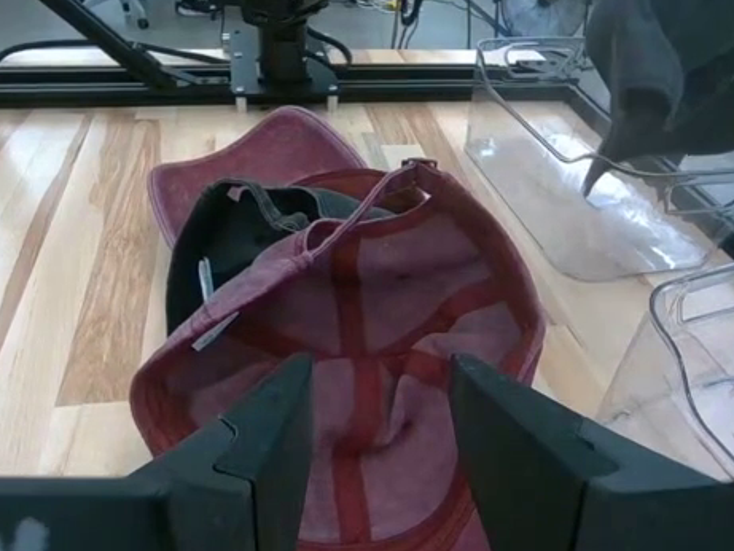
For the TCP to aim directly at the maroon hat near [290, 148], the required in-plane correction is 4.5 centimetres left and 0.9 centimetres up.
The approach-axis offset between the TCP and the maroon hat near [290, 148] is 32.5 centimetres.
